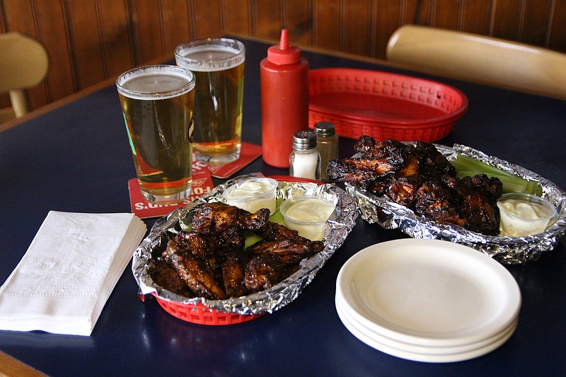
would the pint glass of beer at [160, 129] be more than 46 millimetres across
(yes/no) -> Yes
would the red squeeze bottle at [283, 100] be more than 70 millimetres across
(yes/no) -> No
Estimate the distance between the camera and the celery stick at [494, 171]. I need it in mm. -> 1076
How far does the pint glass of beer at [160, 129] sit from the celery stick at [494, 171] in mm? -> 382
Give the true size of the pint glass of beer at [160, 129] along its longest axis. I need it in mm. -> 154
Measure the red squeeze bottle at [283, 100] for me, longest side. I need it in mm. -> 166
